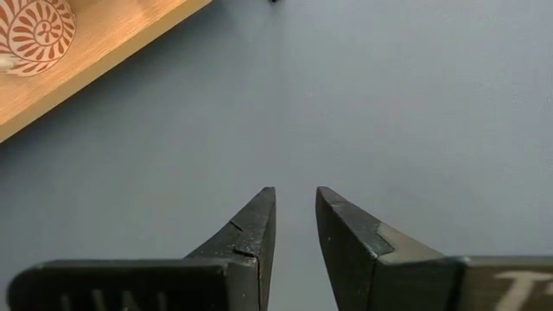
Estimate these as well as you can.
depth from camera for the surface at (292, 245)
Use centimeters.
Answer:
18.1 centimeters.
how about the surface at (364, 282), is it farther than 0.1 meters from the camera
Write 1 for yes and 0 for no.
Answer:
0
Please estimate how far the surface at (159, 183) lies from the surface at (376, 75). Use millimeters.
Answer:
171 millimeters.
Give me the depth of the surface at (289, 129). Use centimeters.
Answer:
19.5 centimeters.
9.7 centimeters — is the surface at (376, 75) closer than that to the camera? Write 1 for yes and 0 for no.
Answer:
0
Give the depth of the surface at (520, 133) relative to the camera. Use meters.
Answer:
0.171 meters.
